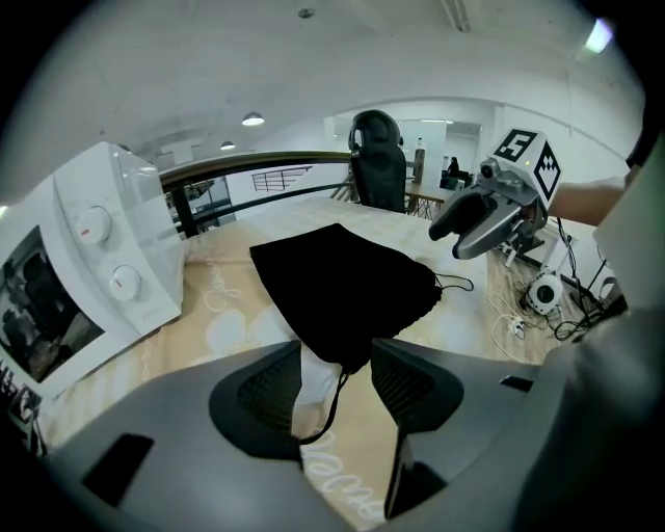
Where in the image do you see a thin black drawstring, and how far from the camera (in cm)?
[333, 400], 11 cm

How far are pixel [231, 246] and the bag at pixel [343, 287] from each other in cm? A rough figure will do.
33

